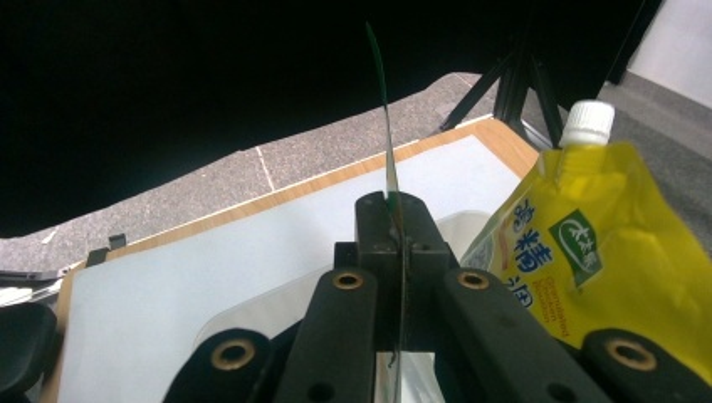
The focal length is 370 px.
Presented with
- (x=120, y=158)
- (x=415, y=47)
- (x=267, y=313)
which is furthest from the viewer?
(x=415, y=47)

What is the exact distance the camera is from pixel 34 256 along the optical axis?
50.53 inches

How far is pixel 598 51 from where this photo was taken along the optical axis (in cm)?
104.3

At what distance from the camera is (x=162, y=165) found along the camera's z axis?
1.22m

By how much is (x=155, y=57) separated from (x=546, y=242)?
1.09m

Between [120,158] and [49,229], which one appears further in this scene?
[49,229]

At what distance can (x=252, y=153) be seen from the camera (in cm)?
151.1

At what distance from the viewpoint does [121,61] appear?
0.94m

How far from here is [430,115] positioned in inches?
61.09

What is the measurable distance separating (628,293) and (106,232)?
1.55 m

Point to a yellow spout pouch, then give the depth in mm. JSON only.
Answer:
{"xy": [588, 252], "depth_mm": 164}

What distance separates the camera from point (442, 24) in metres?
1.26

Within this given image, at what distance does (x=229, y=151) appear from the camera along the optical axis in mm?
1296

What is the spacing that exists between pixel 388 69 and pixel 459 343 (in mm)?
1356

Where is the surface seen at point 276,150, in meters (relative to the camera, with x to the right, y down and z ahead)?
(-0.322, -0.215, 1.506)

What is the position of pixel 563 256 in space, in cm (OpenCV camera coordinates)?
(10.2, 2.6, 17.6)

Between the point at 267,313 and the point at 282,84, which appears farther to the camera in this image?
the point at 282,84

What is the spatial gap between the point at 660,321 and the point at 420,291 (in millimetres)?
104
